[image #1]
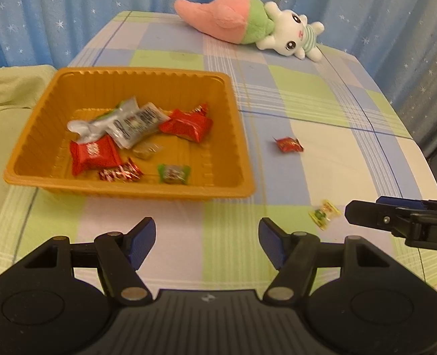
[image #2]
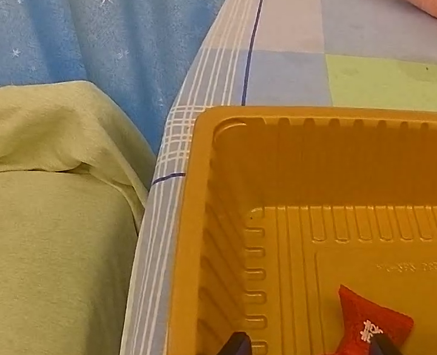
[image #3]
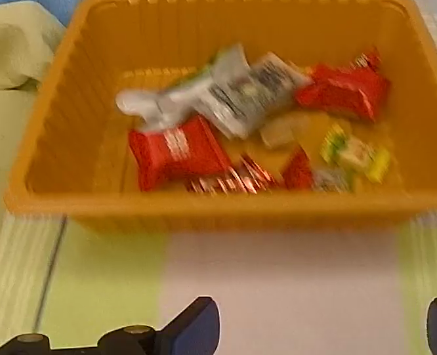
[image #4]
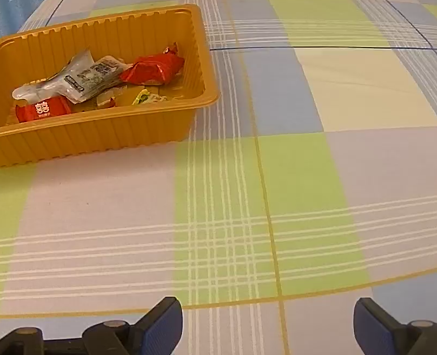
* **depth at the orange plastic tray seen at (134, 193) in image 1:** 23 cm
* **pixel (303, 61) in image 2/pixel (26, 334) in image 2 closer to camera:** pixel (303, 61) in image 2
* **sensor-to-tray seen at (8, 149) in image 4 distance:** 36 cm
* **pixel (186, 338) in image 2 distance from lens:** 18 cm
